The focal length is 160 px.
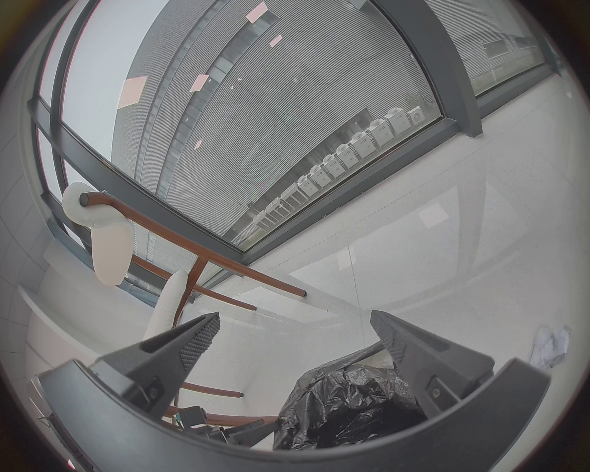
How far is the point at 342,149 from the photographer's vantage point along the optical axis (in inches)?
23.97

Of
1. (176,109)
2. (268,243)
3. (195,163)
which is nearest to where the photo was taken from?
(176,109)

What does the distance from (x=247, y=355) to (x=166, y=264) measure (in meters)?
1.325

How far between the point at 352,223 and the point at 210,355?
1197mm

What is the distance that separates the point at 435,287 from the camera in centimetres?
29.3

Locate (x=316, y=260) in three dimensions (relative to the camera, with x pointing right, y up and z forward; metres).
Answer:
(0.092, -0.097, 0.658)

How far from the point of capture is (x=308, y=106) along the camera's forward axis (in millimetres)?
488

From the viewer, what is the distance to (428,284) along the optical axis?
0.310 meters

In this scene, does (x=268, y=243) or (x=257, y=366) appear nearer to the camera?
(x=257, y=366)

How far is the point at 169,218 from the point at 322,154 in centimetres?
96.0

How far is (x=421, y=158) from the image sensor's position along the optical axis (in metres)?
0.492

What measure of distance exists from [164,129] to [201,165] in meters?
0.259

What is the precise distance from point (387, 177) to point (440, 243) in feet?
1.222

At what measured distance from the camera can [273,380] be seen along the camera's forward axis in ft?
1.504

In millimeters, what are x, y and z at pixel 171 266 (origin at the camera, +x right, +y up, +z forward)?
(-1245, -297, 1357)

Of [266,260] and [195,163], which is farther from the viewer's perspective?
[266,260]

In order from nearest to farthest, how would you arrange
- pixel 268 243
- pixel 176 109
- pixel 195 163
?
pixel 176 109, pixel 195 163, pixel 268 243

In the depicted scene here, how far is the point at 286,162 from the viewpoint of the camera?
668 millimetres

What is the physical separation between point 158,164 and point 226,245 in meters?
0.670

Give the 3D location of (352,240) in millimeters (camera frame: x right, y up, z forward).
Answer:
(217, -14, 568)

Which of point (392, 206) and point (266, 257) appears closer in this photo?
point (392, 206)

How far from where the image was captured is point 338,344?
15.67 inches

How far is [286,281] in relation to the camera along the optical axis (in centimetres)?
72.3
